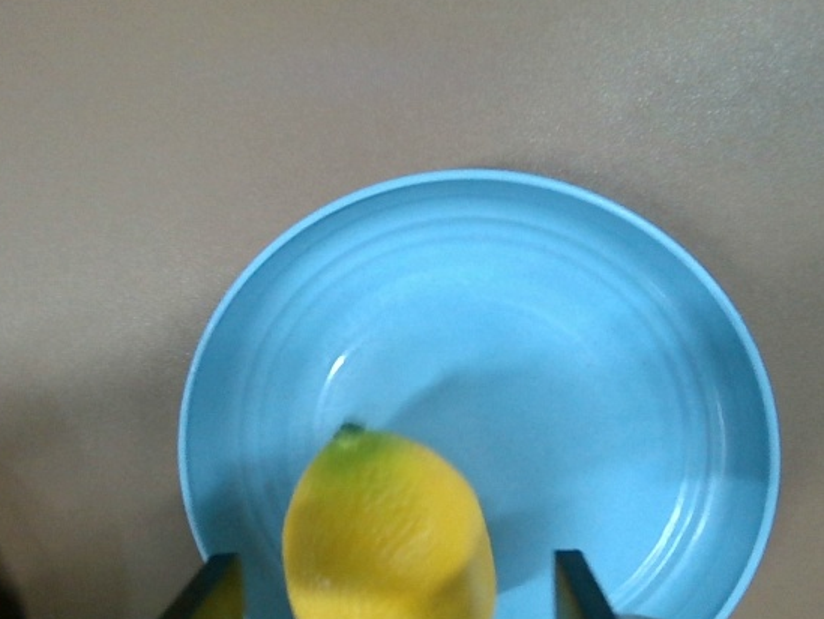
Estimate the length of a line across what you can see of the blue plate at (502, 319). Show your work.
Real size ≈ 19.7 cm
Opposite edges: (197, 539), (750, 338)
Size in pixels = √((750 − 197)² + (539 − 338)²) = 588 px
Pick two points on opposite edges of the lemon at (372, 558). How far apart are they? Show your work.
Real size ≈ 6.8 cm
Opposite edges: (282, 539), (495, 584)
Size in pixels = √((495 − 282)² + (584 − 539)²) = 218 px
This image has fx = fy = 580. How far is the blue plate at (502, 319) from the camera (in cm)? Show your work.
Distance from the camera = focal length × real size / size in pixels = 580 × 19.7 / 588 = 19.4 cm
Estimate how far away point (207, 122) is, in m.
0.20
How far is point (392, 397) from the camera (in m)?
0.21
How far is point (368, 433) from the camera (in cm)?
19.0
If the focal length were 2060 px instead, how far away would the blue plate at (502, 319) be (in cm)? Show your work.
Distance from the camera = focal length × real size / size in pixels = 2060 × 19.7 / 588 = 69.0 cm
